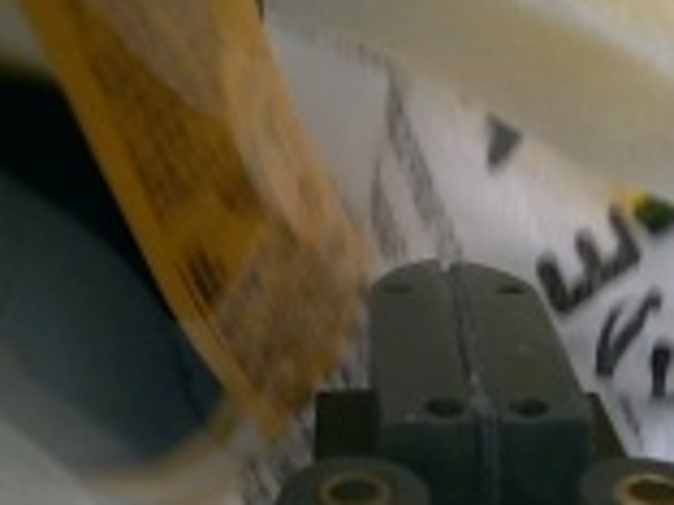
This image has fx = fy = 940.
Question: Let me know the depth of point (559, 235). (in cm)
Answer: 14.3

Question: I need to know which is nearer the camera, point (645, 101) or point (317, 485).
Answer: point (317, 485)

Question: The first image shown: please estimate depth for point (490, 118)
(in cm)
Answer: 15.1

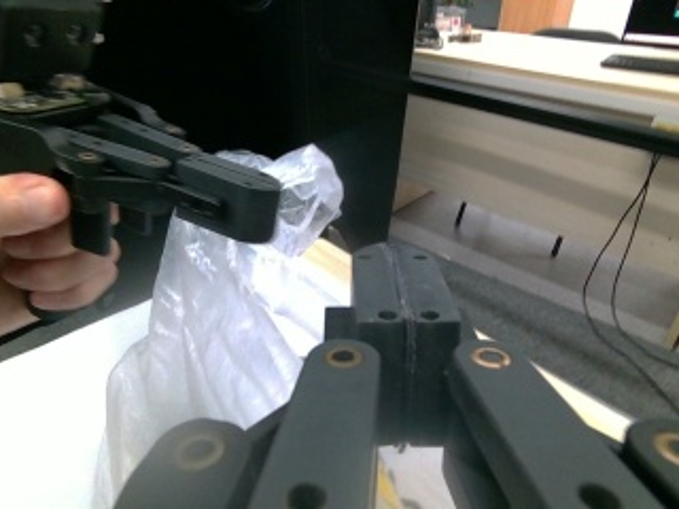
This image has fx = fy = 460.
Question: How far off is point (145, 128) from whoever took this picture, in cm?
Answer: 20.9

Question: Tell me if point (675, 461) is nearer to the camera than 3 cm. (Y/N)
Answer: N

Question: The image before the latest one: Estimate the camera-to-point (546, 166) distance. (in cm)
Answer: 14.7

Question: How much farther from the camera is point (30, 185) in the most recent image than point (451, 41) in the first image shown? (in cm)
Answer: 2.4

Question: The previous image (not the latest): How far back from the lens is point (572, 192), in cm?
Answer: 14.5

